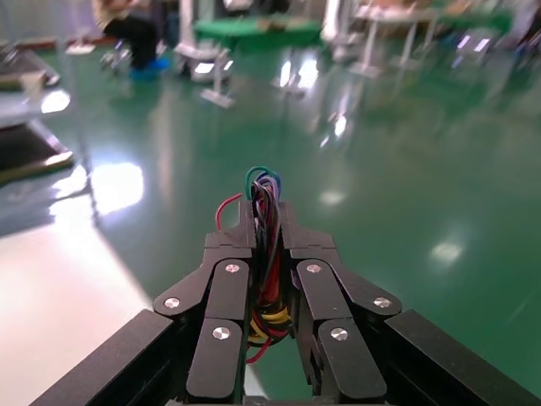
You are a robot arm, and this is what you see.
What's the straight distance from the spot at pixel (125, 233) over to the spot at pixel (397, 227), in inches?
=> around 57.5 in
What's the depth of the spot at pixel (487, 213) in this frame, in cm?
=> around 251.6 cm
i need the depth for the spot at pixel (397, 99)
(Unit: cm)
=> around 435.0 cm
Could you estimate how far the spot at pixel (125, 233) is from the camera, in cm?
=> around 207.5 cm
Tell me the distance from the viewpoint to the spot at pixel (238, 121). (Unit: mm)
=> around 3553 mm
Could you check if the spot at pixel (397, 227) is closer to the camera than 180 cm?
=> no
